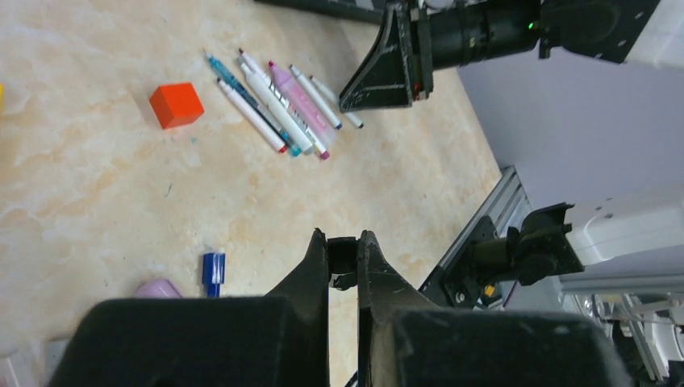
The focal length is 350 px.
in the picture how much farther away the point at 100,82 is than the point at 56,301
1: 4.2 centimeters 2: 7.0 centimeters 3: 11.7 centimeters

1

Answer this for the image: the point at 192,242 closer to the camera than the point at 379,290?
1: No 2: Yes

1

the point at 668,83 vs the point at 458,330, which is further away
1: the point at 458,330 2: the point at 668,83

2

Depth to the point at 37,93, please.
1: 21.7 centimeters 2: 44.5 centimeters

1

